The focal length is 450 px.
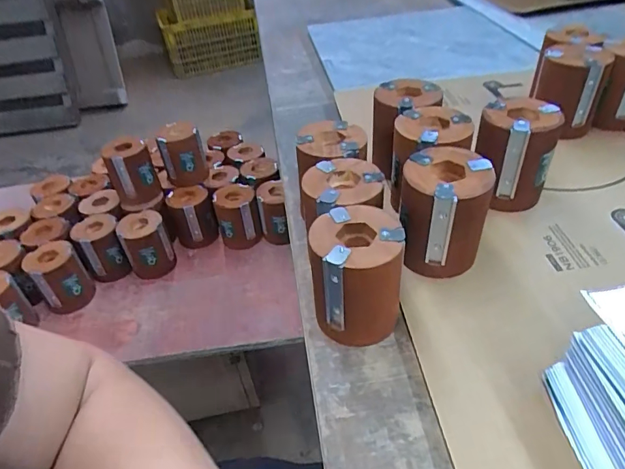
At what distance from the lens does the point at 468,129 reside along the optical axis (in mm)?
463

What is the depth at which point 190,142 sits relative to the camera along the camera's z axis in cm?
83.9

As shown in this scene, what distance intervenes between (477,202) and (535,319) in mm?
113

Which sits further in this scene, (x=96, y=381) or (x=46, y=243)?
(x=46, y=243)

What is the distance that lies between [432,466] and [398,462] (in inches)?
0.95

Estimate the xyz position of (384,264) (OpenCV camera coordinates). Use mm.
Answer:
(56, 23, 349)

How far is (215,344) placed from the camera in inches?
27.48

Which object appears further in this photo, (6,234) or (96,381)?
(6,234)

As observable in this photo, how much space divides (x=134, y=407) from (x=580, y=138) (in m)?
0.646

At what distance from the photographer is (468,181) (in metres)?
0.399

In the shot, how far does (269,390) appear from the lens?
1068 mm

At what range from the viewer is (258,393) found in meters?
1.070

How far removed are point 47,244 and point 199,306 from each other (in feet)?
0.928

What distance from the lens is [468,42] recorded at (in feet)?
3.294

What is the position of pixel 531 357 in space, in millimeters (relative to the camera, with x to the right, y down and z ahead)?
(178, 100, 366)

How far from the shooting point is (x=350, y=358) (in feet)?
1.307

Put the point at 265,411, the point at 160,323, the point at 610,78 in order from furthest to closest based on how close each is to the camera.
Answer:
the point at 265,411, the point at 160,323, the point at 610,78

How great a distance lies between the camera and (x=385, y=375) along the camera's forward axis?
383 millimetres

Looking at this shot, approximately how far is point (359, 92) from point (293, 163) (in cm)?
26.3

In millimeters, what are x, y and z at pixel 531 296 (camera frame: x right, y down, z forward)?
(199, 56, 409)

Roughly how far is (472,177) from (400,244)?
0.103m

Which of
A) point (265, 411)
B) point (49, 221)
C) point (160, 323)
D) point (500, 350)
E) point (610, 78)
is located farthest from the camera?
point (265, 411)
